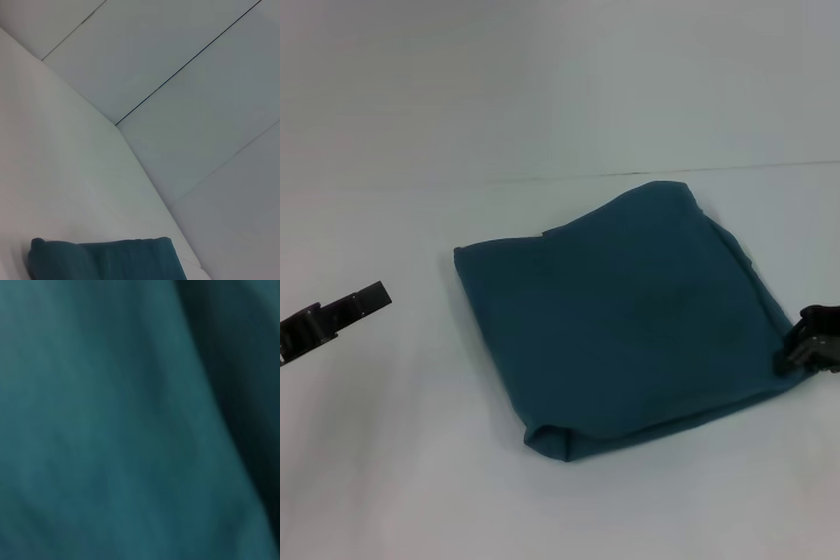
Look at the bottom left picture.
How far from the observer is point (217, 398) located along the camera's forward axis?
0.242 meters

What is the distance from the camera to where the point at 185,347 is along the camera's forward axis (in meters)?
0.253

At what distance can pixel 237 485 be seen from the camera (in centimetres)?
22.8

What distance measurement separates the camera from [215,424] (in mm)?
238

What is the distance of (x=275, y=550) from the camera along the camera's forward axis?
0.216 meters

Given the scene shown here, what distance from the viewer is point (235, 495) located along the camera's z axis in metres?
0.228

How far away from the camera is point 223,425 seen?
236mm

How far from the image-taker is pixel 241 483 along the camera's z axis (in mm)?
228

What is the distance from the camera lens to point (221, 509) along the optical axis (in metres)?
0.229
